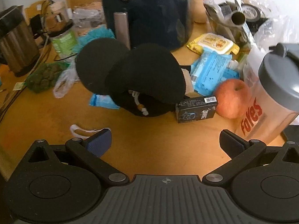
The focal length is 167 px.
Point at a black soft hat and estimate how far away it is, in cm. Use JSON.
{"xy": [144, 78], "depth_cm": 25.5}
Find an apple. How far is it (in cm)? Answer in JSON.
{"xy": [232, 98], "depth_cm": 27.3}
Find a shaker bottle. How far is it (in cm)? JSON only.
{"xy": [285, 93], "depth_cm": 14.0}
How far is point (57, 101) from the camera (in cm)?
35.1
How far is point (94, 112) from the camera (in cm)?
32.9
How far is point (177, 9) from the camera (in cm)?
36.5
